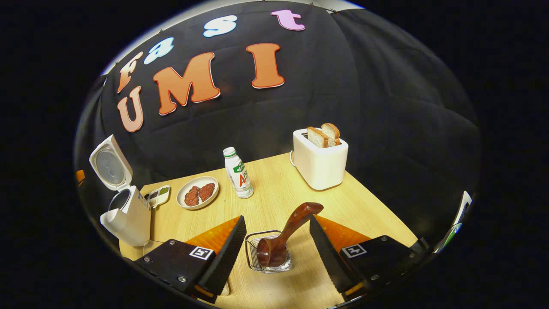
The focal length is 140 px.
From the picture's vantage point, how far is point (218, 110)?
23.16 inches

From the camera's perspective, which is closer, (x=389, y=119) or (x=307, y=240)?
(x=307, y=240)

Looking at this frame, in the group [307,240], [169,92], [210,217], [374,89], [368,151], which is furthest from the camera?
[368,151]

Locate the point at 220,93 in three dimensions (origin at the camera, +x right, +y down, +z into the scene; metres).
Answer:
(-0.260, -0.342, 0.547)

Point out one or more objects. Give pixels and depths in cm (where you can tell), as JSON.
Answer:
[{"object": "chopstick holder", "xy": [254, 255]}, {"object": "worktop", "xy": [279, 189], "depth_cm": 47.1}, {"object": "small divided dish", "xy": [158, 195]}]

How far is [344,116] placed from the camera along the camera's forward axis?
708mm

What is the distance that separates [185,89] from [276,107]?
1.562ft

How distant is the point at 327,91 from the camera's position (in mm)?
626

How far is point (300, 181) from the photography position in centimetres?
48.9

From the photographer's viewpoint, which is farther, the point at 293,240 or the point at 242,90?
the point at 242,90

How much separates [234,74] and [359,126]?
0.805 metres

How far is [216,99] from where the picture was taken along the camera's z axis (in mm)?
559

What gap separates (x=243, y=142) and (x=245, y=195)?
351 mm

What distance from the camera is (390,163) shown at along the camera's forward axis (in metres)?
0.609

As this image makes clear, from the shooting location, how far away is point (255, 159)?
75.7 centimetres

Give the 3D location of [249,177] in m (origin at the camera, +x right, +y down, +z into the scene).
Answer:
(-0.107, 0.096, 0.563)

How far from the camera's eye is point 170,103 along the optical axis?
0.497 metres

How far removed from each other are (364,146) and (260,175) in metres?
0.695
